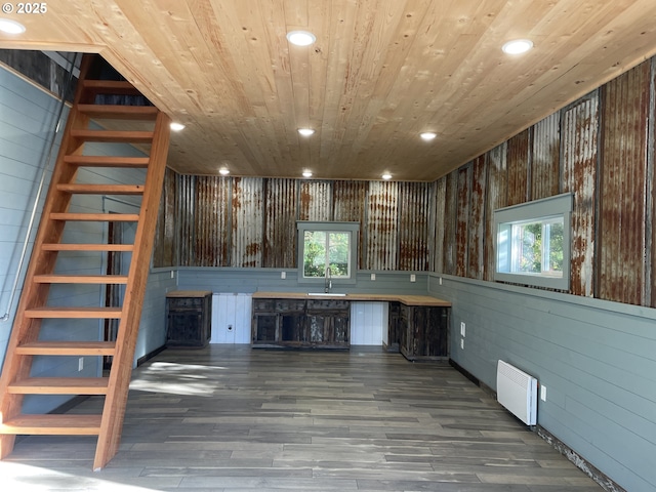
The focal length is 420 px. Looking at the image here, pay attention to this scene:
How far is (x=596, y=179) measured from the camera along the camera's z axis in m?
3.10

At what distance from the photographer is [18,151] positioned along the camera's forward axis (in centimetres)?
318

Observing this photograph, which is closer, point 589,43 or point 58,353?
point 589,43

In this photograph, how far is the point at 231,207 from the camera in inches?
285

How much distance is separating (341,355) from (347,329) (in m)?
0.46

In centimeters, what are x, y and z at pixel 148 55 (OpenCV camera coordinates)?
(-119, -126, 278)

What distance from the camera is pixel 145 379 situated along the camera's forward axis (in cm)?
497

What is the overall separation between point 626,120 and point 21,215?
4409 millimetres

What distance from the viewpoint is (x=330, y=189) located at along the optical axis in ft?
23.9

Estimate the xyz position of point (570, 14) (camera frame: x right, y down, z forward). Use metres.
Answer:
(1.26, -1.20, 2.18)

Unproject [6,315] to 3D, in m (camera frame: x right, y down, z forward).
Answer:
(-2.33, 0.50, 3.05)

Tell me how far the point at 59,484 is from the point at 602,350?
148 inches

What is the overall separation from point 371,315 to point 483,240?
2765 millimetres

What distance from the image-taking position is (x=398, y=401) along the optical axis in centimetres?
445

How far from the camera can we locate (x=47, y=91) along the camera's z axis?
343 cm

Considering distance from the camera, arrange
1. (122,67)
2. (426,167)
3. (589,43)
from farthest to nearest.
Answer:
(426,167)
(122,67)
(589,43)

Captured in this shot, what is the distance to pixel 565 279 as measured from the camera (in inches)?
135

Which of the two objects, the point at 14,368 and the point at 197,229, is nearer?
the point at 14,368

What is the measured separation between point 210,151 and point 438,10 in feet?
12.7

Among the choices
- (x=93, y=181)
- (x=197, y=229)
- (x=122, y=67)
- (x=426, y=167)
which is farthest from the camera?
(x=197, y=229)

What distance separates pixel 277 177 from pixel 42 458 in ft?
16.9

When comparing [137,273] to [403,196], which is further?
[403,196]

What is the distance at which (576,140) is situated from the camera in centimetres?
334
